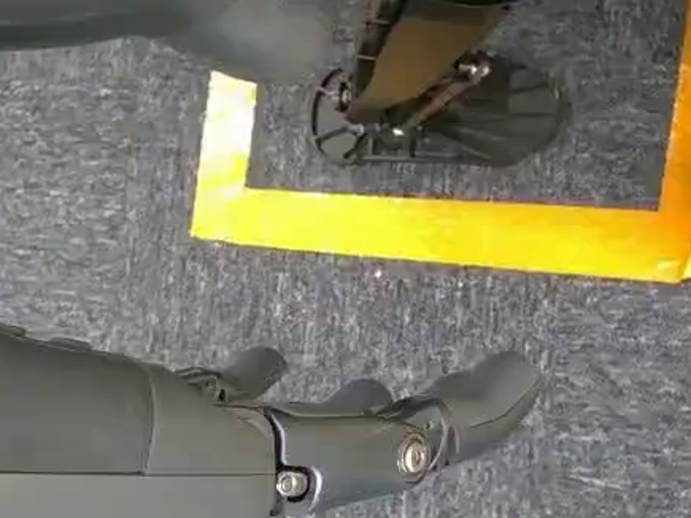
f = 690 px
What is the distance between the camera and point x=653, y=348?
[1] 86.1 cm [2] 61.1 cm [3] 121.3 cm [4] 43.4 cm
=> 2
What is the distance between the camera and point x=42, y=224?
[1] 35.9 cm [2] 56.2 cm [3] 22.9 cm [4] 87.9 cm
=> 4
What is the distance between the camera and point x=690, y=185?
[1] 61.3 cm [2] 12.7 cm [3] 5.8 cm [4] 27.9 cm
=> 1
